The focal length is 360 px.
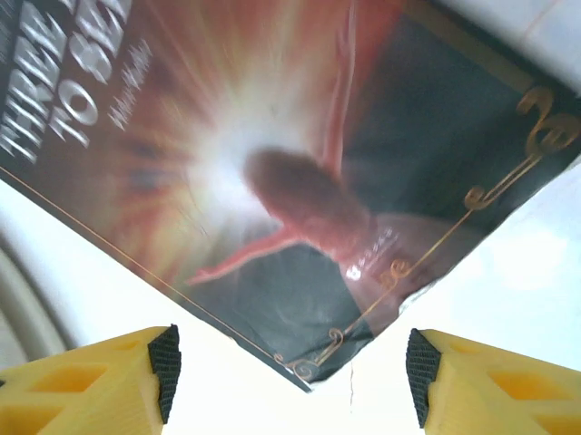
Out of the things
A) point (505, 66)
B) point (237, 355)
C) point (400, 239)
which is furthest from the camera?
point (237, 355)

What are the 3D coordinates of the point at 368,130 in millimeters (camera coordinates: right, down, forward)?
(24, -26, 106)

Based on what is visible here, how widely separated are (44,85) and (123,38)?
39 mm

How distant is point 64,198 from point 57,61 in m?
0.056

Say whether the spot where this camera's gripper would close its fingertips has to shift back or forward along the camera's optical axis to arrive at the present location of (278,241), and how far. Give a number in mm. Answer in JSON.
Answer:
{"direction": "forward", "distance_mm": 36}

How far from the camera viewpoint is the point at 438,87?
96 mm

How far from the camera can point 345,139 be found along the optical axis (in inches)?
4.28

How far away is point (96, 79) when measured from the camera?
0.402ft

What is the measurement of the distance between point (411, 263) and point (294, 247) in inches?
1.59

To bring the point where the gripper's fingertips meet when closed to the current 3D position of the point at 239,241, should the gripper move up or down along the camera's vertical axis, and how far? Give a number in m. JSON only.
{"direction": "up", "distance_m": 0.025}

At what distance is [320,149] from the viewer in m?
0.112

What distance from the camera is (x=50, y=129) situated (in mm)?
136

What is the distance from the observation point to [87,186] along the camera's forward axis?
0.468 feet

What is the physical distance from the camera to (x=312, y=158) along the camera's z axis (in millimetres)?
114

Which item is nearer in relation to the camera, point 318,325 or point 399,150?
point 399,150

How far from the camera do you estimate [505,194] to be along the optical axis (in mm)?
101

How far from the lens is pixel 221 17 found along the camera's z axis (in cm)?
10.4

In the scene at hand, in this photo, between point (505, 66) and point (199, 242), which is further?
point (199, 242)

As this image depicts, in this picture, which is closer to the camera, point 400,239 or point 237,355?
point 400,239

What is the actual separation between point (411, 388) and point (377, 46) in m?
0.092

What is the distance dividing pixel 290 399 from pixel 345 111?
13.7cm

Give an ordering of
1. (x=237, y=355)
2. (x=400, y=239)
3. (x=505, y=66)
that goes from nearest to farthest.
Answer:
(x=505, y=66) → (x=400, y=239) → (x=237, y=355)

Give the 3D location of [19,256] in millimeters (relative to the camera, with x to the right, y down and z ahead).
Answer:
(-135, 21, 178)

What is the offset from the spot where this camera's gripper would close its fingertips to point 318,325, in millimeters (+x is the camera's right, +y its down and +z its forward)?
(10, 9, 46)

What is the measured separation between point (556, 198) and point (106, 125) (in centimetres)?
15.5

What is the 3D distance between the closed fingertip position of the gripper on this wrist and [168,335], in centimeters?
3.2

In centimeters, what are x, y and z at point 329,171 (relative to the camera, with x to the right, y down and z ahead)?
(1.4, -1.4, 11.4)
